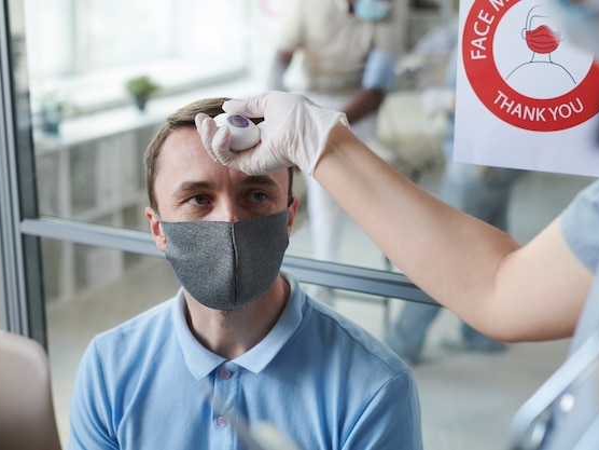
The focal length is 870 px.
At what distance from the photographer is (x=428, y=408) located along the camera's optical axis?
2.84 metres

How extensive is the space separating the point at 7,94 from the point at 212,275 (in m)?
1.02

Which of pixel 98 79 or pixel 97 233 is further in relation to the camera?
pixel 98 79

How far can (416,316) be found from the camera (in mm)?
2963

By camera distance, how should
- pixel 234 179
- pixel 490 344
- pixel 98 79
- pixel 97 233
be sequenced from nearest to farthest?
pixel 234 179, pixel 97 233, pixel 490 344, pixel 98 79

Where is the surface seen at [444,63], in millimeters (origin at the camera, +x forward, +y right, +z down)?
(4773, 795, -887)

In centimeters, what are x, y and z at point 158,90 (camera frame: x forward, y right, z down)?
(507, -82, -78)

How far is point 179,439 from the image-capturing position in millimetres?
1421

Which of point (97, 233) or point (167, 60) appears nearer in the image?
point (97, 233)

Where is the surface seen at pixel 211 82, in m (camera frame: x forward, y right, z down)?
(5.61, -0.57, -0.92)

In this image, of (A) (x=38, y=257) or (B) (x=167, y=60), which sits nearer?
(A) (x=38, y=257)

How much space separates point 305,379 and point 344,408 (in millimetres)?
79

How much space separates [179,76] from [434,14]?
1805 mm

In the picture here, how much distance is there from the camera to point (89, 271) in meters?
3.54

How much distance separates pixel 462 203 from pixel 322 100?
2.37ft

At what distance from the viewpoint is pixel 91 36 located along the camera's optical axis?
190 inches

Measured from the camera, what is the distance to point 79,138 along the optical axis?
12.9 ft

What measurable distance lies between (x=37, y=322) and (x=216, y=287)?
1.12 m

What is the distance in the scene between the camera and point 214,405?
1404mm

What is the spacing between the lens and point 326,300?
2539mm

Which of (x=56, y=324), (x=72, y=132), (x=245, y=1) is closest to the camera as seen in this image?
(x=56, y=324)

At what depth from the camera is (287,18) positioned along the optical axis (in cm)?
375

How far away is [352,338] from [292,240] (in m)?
0.29
